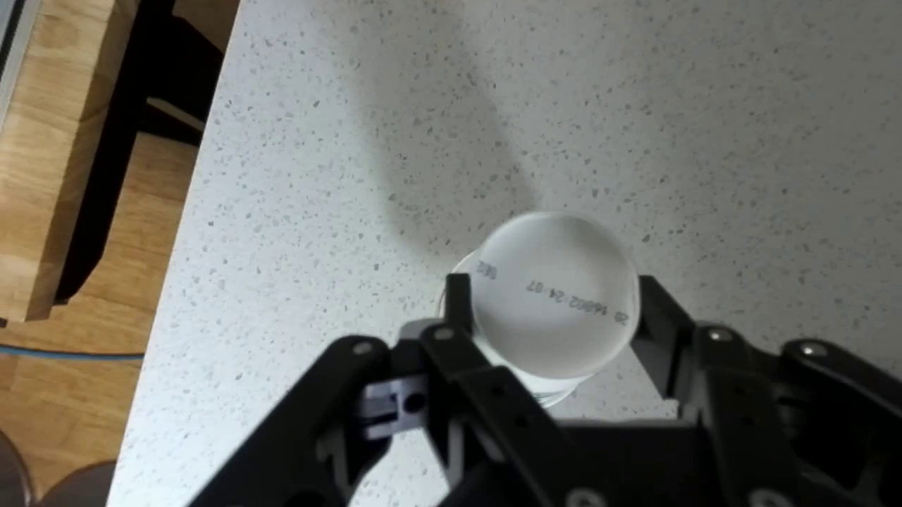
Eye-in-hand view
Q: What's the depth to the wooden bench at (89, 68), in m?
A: About 0.479 m
